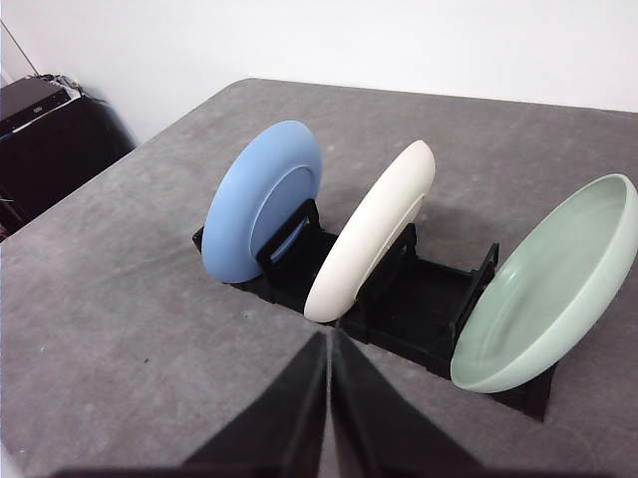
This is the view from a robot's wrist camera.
Prompt: The pale green round plate located at (561, 278) is how far from the camera?
Response: In camera coordinates, the pale green round plate located at (561, 278) has a depth of 373 millimeters.

Prompt: For this image, determine the depth of the white plate located at (391, 204).
Response: The photo places the white plate located at (391, 204) at a depth of 323 millimeters.

